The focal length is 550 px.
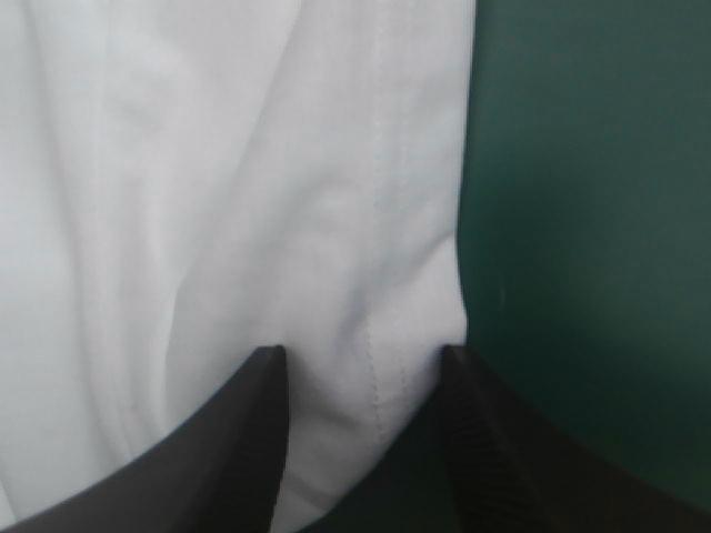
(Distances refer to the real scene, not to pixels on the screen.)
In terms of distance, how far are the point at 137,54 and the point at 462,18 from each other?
0.250 feet

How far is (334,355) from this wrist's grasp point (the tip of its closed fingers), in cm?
0.9

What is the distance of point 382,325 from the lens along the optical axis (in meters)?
0.122

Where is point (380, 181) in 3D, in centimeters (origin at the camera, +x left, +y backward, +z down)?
(-0.6, -12.1, -1.3)

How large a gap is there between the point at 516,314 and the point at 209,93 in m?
0.088

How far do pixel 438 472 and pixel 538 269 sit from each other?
0.170 ft

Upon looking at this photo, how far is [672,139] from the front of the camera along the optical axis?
4.38 inches

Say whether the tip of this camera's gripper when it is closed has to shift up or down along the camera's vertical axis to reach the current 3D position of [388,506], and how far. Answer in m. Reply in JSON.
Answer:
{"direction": "down", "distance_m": 0.031}

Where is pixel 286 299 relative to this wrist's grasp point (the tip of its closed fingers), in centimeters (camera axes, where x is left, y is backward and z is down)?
(1.7, -0.5, -1.9)

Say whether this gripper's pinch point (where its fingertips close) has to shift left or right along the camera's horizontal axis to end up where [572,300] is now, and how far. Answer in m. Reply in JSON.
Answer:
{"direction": "right", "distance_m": 0.045}

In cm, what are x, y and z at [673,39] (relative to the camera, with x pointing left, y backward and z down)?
(-6.3, -11.0, -4.0)

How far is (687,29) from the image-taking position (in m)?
0.109

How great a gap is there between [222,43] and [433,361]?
8.8cm

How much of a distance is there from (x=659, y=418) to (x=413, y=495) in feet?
0.184

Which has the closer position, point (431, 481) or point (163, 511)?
point (163, 511)

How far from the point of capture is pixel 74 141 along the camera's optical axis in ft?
0.445

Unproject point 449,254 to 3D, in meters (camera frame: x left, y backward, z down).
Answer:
(-0.021, -0.123, 0.003)

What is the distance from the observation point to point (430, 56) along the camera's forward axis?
0.390ft

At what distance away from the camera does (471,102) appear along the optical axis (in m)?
0.121

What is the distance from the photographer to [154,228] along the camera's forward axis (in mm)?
136

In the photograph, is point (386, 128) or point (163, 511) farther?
point (386, 128)

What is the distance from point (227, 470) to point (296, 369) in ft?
0.167

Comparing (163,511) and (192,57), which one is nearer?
(163,511)

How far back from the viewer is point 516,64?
11.8 cm

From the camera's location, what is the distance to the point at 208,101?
0.434ft
